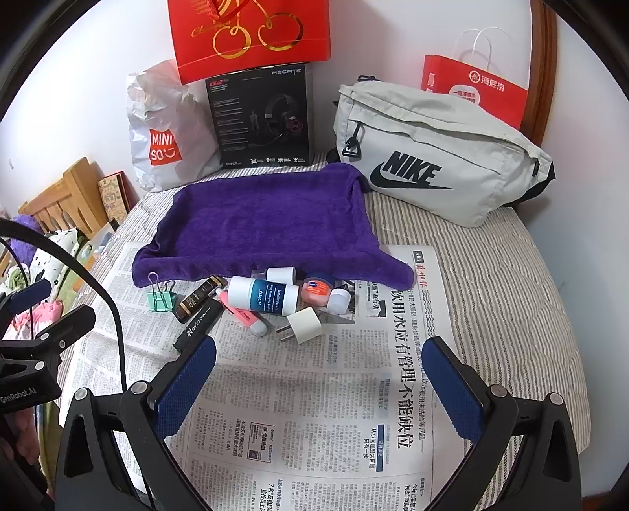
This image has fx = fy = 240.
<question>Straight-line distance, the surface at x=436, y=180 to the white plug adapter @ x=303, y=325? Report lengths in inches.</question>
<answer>11.7 inches</answer>
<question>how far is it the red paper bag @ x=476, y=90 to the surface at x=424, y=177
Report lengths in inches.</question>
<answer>9.8 inches</answer>
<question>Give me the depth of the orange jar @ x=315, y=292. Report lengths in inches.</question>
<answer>10.6 inches</answer>
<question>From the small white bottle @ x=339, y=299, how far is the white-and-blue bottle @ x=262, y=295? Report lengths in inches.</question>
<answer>3.3 inches</answer>
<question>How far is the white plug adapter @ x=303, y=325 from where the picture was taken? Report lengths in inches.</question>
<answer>9.4 inches</answer>
